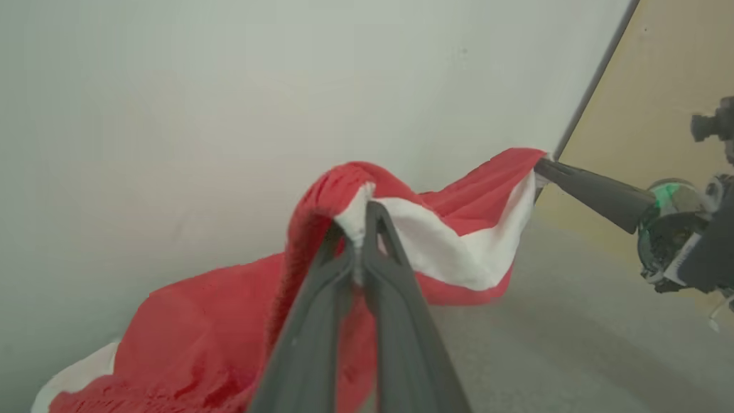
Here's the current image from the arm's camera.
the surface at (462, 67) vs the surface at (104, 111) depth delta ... 29.2 centimetres
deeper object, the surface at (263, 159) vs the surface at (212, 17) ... the surface at (263, 159)
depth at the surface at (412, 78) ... 43.0 centimetres
